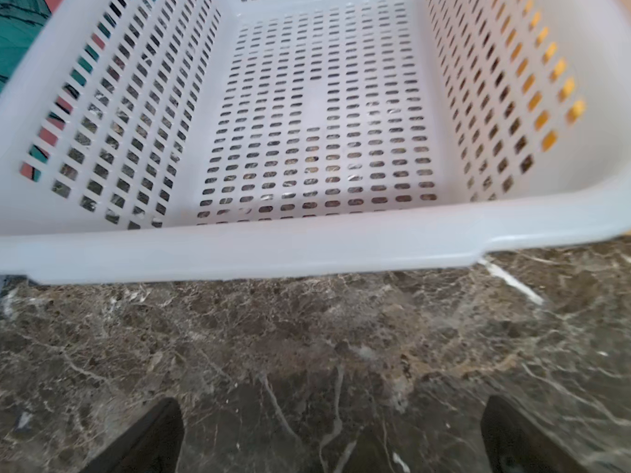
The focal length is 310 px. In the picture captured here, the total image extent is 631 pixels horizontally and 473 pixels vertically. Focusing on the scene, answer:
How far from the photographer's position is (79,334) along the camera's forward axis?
0.214 m

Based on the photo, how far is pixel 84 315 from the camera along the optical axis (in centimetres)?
22.0

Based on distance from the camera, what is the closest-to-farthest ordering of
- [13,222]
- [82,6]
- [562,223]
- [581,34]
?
[562,223] < [581,34] < [13,222] < [82,6]

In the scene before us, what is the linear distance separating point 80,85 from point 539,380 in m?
0.285

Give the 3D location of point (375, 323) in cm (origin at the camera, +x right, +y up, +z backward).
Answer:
(3.5, -4.7, -17.7)

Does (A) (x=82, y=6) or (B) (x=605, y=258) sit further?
(A) (x=82, y=6)

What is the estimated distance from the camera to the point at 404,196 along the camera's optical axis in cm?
20.5

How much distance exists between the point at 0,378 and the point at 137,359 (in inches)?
3.85

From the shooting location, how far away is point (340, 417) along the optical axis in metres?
0.161

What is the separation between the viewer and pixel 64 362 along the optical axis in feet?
0.680

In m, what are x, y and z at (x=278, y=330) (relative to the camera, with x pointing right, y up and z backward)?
(-0.022, -0.052, -0.187)

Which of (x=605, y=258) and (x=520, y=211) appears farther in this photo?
(x=605, y=258)

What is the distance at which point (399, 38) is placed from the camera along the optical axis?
273 millimetres

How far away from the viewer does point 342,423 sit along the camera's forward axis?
15.9 cm

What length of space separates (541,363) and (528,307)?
27mm

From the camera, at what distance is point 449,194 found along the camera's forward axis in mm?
198

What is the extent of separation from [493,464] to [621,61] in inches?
4.91

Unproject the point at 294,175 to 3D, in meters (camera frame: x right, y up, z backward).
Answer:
(-0.015, 0.042, -0.230)

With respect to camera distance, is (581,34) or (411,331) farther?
(411,331)

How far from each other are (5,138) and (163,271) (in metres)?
0.107

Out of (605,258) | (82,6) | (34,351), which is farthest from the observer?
(34,351)

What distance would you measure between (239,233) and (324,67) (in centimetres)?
22.4

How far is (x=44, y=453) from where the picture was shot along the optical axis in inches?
7.25
